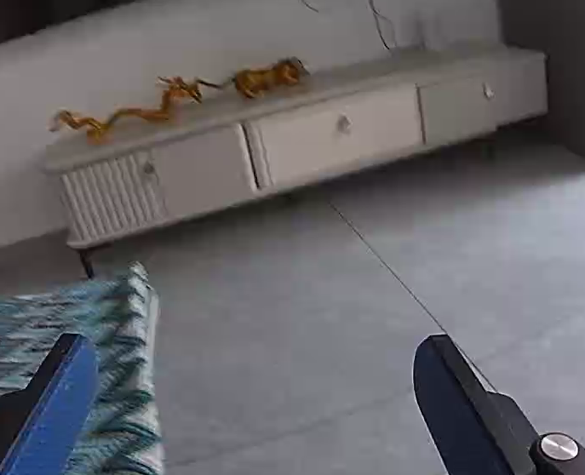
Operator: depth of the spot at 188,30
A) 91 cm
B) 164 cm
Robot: B
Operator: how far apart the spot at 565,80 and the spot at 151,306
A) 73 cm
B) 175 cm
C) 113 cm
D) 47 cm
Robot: B
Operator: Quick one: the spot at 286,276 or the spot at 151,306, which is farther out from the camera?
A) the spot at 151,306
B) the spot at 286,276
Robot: B
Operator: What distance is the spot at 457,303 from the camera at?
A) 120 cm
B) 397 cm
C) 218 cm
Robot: A
